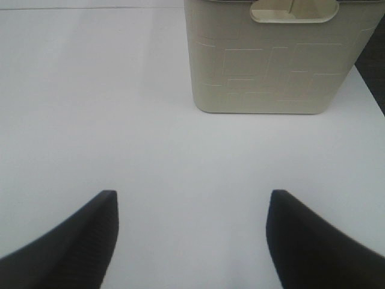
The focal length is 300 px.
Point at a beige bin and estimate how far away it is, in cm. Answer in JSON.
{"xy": [277, 60], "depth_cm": 37.5}
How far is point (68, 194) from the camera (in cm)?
38.5
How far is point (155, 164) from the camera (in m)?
0.419
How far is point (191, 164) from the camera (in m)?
0.420
